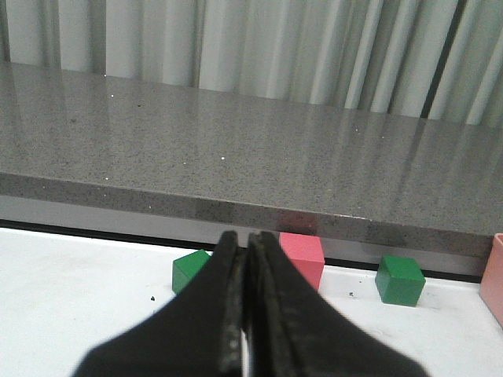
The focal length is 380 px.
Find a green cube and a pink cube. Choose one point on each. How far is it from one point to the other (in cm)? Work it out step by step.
Green cube: at (401, 280), depth ~ 53.5 cm
Pink cube: at (302, 249), depth ~ 54.5 cm
Gap in the image plane ~ 14.0 cm
Depth gap = 54.5 - 53.5 = 1.0 cm
Straight-line distance = sqrt(gap in the image plane**2 + depth gap**2) = sqrt(14.0**2 + 1.0**2) = 14.0 cm
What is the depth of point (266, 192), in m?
0.610
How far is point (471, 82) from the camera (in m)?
1.102
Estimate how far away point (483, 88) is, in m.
1.086
